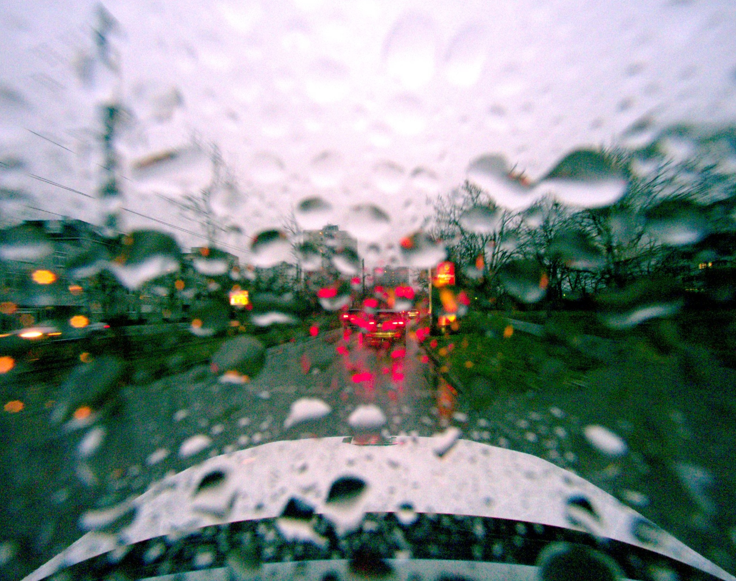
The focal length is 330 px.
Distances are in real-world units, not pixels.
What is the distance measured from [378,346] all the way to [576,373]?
7.45m

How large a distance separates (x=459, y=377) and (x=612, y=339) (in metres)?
8.84

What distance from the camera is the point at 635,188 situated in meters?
3.62

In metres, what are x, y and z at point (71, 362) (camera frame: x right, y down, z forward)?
(-9.35, 2.24, 10.31)

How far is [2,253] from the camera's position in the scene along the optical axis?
35464 mm

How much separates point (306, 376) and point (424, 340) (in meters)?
8.68

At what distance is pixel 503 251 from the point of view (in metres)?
20.6

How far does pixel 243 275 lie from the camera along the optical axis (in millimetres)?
33636

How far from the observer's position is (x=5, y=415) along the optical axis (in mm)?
4999

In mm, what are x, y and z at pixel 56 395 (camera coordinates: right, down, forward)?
(-5866, 1965, 6107)

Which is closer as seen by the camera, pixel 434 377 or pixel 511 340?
pixel 434 377

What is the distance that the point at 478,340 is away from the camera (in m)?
13.5

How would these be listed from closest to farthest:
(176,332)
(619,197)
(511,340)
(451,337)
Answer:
(619,197) < (511,340) < (451,337) < (176,332)

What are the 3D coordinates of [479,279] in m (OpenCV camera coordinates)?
(7.25, -0.71, 21.87)

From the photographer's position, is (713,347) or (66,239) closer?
(713,347)

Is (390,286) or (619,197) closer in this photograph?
(619,197)

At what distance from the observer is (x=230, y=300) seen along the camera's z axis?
60.6 m

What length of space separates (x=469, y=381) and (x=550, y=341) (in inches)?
282

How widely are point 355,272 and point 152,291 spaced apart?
1364 inches

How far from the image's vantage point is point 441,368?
8442 mm

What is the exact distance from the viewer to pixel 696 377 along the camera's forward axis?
6.16 metres

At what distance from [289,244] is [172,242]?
8785 mm

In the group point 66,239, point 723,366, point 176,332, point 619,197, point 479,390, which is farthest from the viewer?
point 66,239
